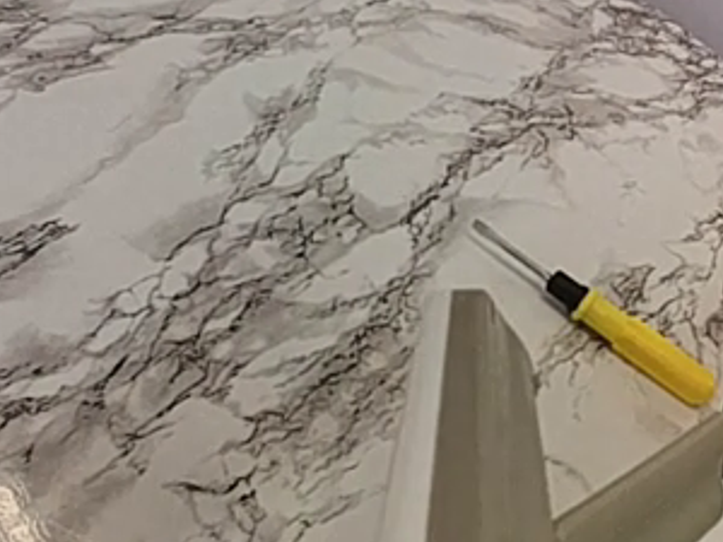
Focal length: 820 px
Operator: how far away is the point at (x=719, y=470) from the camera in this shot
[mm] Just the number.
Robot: 137
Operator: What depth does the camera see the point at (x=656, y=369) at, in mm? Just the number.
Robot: 378
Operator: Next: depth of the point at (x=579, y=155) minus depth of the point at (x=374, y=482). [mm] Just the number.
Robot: 177
